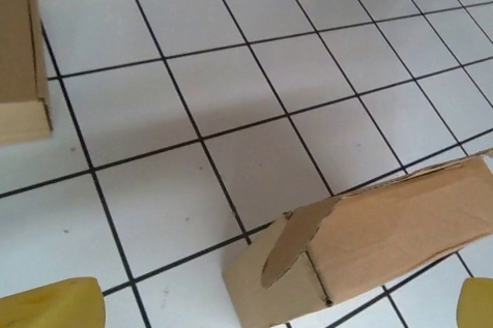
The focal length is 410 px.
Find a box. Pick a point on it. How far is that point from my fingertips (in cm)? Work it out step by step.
Where the fingertips would meet: pixel (279, 297), depth: about 9.4 cm
Box: pixel (339, 246), depth: about 20.9 cm
Ahead = object depth - fingertip depth = 20.9 - 9.4 = 11.5 cm
Right of the fingertips: about 3.2 cm
Down from the fingertips: about 1.6 cm
Distance = sqrt(ahead^2 + right^2 + down^2) = sqrt(11.5^2 + 3.2^2 + 1.6^2) = 12.0 cm
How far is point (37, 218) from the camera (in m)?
0.313
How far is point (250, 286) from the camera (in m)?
0.289
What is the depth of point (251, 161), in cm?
39.6
